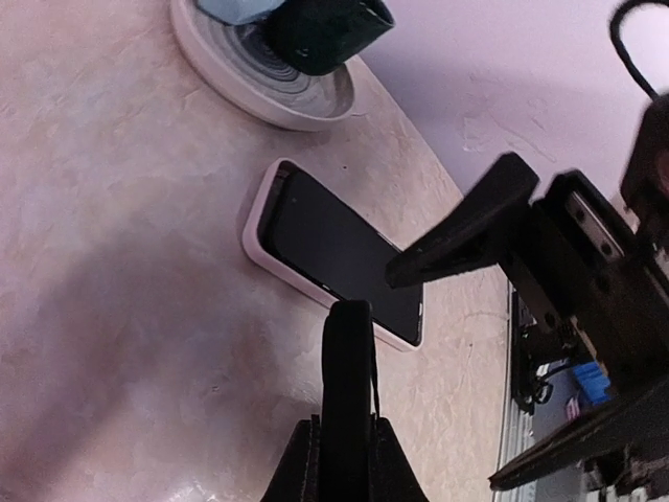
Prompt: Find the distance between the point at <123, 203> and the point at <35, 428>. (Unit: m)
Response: 0.109 m.

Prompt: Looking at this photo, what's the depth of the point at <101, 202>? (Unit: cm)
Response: 14.8 cm.

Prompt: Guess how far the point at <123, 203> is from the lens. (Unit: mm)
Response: 157 mm.

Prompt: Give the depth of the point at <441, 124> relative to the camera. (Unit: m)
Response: 0.553 m.

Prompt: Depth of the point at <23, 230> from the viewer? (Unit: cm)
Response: 11.6 cm.

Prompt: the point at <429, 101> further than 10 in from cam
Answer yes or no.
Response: Yes.

